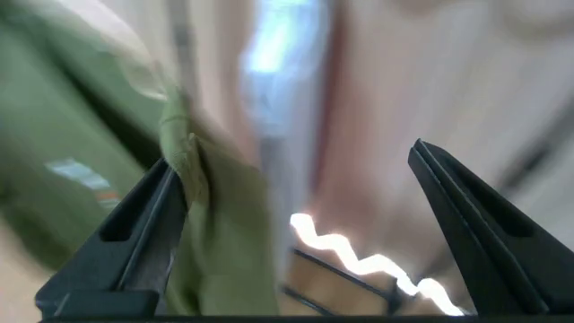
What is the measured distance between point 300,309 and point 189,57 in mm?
881

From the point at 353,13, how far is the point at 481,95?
1.044 feet

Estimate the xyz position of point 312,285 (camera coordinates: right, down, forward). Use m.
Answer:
(0.092, 0.439, 1.035)

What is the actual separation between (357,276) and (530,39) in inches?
33.51

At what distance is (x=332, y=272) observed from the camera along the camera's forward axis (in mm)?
1068

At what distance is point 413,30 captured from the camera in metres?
0.582

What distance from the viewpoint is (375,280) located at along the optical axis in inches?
41.24

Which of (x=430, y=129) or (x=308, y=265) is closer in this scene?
(x=430, y=129)

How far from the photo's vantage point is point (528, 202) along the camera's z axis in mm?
717

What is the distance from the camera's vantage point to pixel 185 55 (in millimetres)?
856

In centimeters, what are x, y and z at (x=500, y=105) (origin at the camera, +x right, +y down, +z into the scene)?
(45.0, -12.0, 60.9)

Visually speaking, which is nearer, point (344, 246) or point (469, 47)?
point (469, 47)

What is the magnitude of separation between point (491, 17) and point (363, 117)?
335 mm

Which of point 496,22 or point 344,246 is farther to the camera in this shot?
point 344,246

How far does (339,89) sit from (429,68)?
21.1cm

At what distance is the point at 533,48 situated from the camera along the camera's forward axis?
52.4 centimetres

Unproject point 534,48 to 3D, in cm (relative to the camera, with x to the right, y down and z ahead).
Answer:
(45.0, -20.6, 52.3)

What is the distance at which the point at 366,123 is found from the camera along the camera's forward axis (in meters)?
0.782

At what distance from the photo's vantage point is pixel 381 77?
0.679 metres

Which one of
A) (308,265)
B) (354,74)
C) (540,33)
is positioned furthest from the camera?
(308,265)

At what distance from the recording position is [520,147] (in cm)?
65.5

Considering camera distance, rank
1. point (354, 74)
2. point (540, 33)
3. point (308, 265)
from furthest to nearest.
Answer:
point (308, 265) → point (354, 74) → point (540, 33)

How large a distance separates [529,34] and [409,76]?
0.211 m
